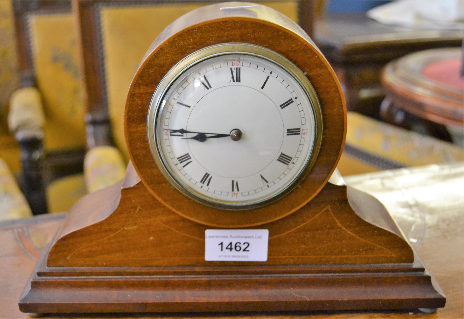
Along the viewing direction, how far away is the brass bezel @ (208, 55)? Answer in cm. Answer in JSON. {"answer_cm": 41.3}
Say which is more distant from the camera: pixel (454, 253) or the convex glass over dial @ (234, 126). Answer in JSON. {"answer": "pixel (454, 253)"}
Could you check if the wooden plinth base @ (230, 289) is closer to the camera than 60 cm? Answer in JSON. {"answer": true}
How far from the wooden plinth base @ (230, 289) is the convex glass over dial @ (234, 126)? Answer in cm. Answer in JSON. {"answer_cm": 10.8}
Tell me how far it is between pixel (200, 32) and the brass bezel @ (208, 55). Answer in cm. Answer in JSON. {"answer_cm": 1.4}
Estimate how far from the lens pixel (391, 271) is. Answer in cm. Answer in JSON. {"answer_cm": 46.3}
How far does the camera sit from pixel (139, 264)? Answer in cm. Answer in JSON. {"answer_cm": 46.3}
